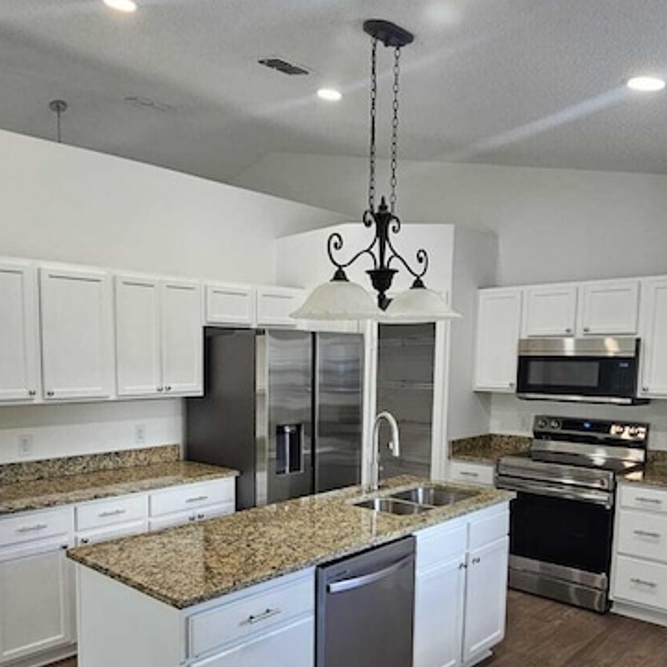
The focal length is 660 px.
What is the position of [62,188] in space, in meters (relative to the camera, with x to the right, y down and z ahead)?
(-1.68, -0.88, 4.07)

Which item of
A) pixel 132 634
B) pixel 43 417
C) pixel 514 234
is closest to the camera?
pixel 132 634

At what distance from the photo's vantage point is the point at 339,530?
106 inches

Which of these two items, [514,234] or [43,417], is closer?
[43,417]

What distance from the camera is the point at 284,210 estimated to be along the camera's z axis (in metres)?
5.62

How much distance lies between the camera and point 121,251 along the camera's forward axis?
4368mm

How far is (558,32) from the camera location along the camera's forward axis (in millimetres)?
2735

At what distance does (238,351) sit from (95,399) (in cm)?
97

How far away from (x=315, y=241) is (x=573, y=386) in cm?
216

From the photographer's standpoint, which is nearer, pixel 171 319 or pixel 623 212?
pixel 171 319

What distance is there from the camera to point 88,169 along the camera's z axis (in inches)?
166

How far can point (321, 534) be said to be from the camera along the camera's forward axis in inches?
104

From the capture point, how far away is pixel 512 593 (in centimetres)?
458

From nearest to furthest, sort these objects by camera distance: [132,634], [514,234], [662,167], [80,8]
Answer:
1. [132,634]
2. [80,8]
3. [662,167]
4. [514,234]

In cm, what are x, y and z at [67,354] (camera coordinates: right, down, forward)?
(-151, 13, 363)

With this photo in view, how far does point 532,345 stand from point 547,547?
4.65 feet

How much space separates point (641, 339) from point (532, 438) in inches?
44.6

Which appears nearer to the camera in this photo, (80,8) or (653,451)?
(80,8)

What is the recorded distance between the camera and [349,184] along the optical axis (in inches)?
248

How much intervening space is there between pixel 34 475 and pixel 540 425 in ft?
11.8

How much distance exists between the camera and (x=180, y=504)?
3830 mm

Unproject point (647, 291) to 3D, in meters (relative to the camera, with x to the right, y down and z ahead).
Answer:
(1.97, -0.23, 4.45)

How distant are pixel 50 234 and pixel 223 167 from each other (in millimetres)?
2826
